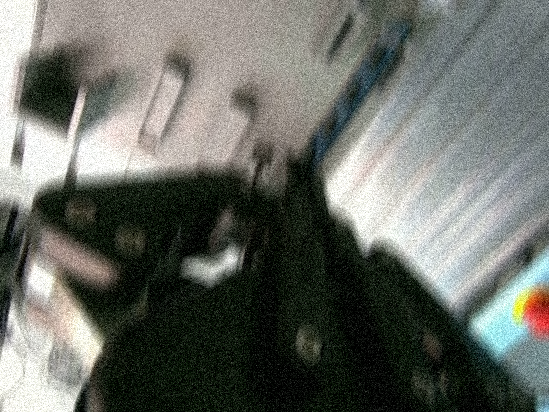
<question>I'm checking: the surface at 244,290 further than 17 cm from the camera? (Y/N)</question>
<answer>N</answer>
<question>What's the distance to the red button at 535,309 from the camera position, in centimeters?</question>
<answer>Somewhere near 26.6 cm.</answer>
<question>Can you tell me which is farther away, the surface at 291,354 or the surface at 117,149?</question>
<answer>I'd go with the surface at 117,149.</answer>
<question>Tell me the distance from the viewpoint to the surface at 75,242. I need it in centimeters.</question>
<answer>I'd estimate 6.9 cm.</answer>
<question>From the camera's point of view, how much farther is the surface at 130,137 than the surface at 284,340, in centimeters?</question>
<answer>Depth difference is 17.4 cm.</answer>
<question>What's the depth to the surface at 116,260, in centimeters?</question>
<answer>7.0 cm from the camera.</answer>
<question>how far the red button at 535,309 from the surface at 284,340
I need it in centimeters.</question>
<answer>approx 29.3 cm</answer>
